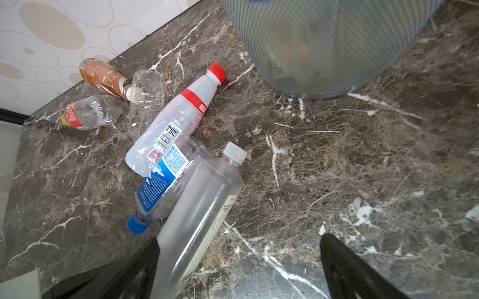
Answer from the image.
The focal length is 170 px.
### What side-to-side motion aligns the claw with the red-capped bottle at (181, 114), in inches?
left by 3.3

### What about the brown bottle at (101, 75), within 8.8 in of the jaw tips?
no

